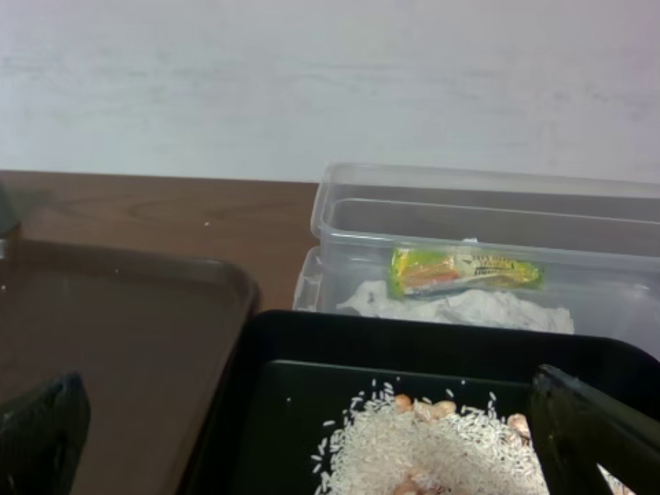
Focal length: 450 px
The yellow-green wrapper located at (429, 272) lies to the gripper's right.
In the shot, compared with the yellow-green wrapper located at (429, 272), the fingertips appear lower.
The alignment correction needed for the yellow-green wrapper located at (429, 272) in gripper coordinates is 4in right and 4in down.
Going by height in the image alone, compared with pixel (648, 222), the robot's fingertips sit lower.
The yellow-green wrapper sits 15in from the camera.
